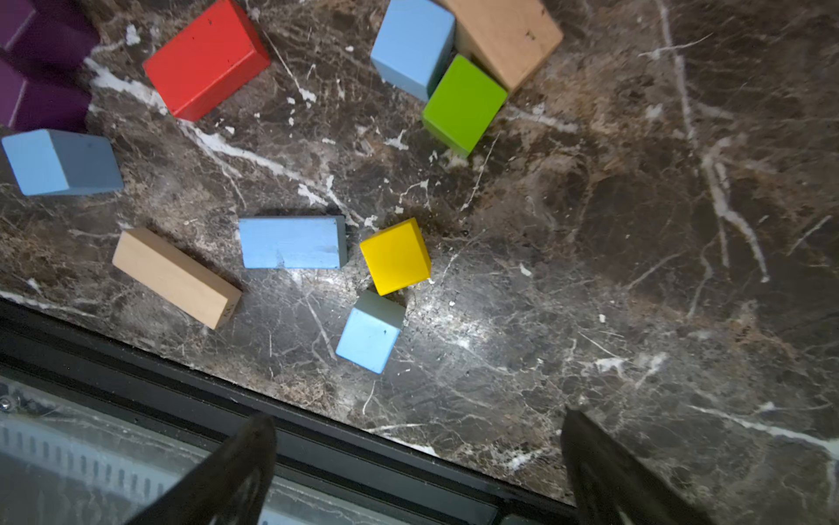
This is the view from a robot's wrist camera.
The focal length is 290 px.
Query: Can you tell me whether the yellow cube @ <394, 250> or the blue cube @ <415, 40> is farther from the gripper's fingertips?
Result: The blue cube.
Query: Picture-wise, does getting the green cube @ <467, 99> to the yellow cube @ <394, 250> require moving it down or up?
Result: Down.
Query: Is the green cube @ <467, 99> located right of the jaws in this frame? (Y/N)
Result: Y.
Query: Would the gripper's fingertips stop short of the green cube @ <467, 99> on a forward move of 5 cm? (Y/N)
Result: Y.
